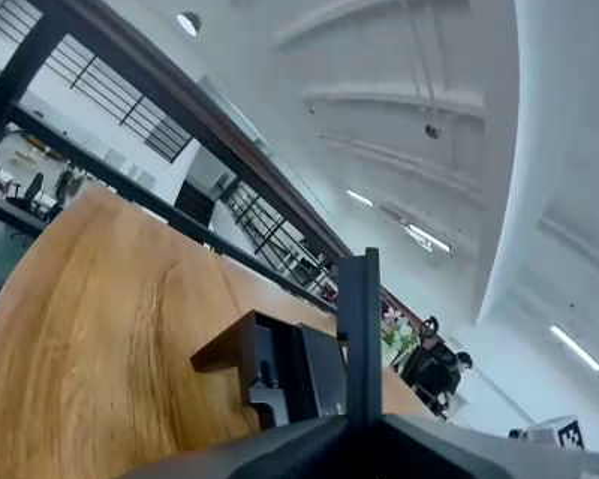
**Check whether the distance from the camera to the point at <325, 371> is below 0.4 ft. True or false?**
false

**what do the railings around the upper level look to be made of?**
They look like dark painted metal.

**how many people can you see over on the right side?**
just one

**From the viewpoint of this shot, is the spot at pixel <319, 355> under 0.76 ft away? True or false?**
true

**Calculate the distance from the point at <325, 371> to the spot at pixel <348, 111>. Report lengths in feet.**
Looks like 16.7 ft.

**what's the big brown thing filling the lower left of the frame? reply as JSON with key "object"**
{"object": "table"}

